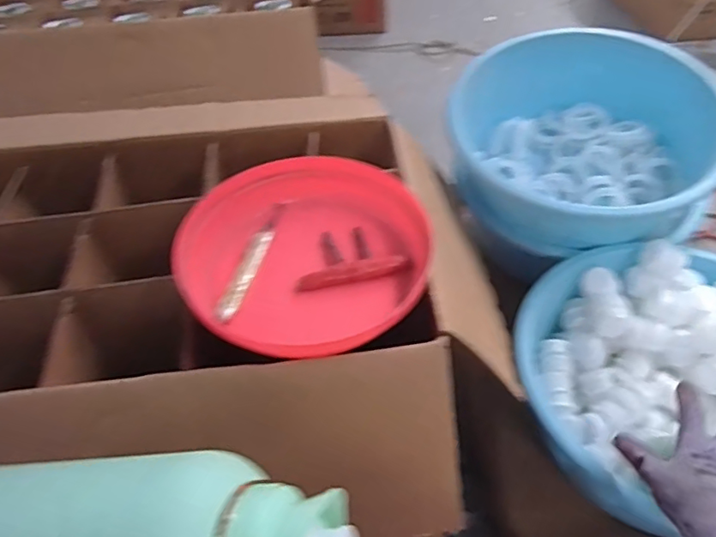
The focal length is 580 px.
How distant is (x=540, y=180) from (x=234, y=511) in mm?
676

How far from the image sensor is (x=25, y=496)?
1.093 ft

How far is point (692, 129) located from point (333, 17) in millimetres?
1210

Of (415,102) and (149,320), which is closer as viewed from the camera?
(149,320)

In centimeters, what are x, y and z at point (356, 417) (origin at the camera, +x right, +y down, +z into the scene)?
(-0.1, 12.1, 47.1)

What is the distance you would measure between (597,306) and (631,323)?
0.043 m

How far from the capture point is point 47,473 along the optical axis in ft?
1.138

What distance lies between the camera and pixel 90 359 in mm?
593

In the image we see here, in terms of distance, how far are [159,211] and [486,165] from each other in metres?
0.444

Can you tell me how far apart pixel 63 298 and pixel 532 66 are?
2.270ft

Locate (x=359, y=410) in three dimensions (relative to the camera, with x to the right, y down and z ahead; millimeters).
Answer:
(2, 116, 472)

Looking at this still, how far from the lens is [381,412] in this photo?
47.1 centimetres

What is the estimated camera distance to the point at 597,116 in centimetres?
85.3

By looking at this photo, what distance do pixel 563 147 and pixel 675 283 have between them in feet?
0.914

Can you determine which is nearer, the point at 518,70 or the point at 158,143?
the point at 158,143

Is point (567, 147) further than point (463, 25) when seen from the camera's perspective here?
No

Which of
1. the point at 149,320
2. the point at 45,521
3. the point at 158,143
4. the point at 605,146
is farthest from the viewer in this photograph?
the point at 605,146

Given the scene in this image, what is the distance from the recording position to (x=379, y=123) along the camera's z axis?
0.732 metres

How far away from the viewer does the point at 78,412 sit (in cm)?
48.0

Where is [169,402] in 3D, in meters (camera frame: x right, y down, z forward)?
(-0.152, 0.109, 0.477)

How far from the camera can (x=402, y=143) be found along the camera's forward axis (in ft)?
2.265

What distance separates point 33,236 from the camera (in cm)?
66.3

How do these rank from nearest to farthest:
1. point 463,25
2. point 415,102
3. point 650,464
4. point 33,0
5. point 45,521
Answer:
point 45,521 → point 650,464 → point 33,0 → point 415,102 → point 463,25
